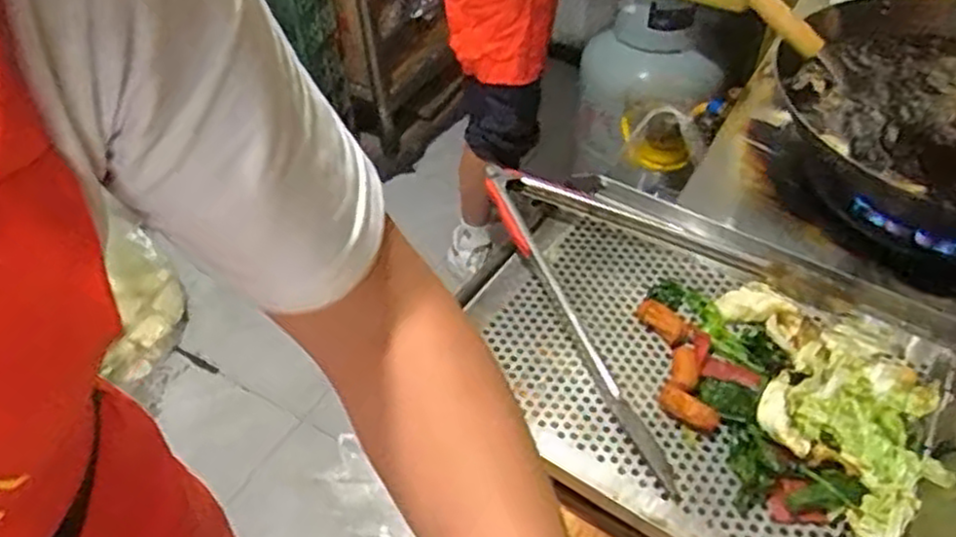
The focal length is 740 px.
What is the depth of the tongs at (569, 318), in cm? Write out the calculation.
Opposite edges: (489, 167), (677, 499)
Actual size ≈ 33.0 cm
Size in the image = √((677 − 489)² + (499 − 167)²) = 382 px
Depth = focal length × actual size ÷ size in the image = 740 × 33.0 ÷ 382 = 63.9 cm
